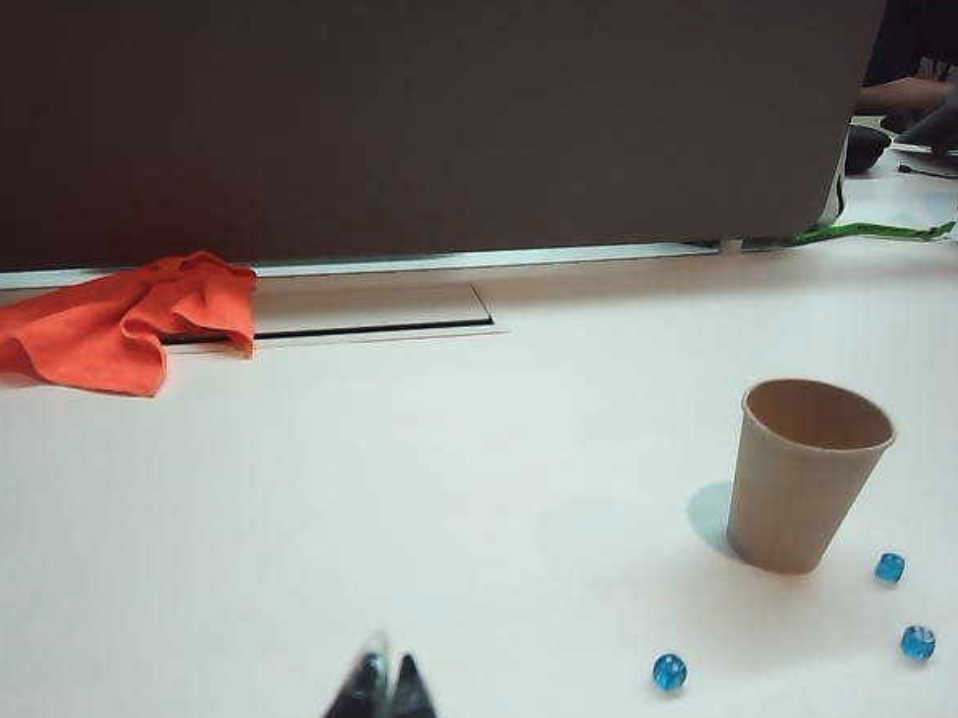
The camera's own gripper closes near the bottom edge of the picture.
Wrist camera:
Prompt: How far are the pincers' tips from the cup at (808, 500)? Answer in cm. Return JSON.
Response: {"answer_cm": 34.1}

